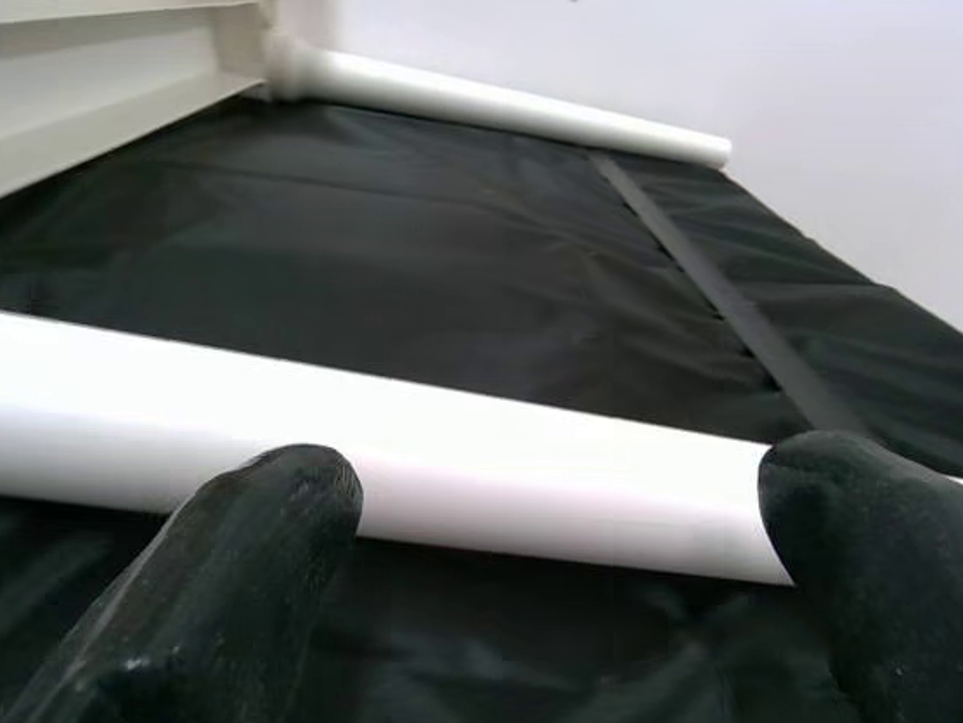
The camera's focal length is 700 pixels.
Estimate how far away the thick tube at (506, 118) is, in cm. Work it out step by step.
Actual size ≈ 34.1 cm
Opposite edges: (268, 62), (691, 162)
Apparent size = √((691 - 268)² + (162 - 62)²) = 435 px
Depth = focal length × actual size / apparent size = 700 × 34.1 / 435 = 54.9 cm
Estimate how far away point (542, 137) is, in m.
0.56
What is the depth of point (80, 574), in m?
0.11
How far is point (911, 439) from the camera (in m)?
0.20
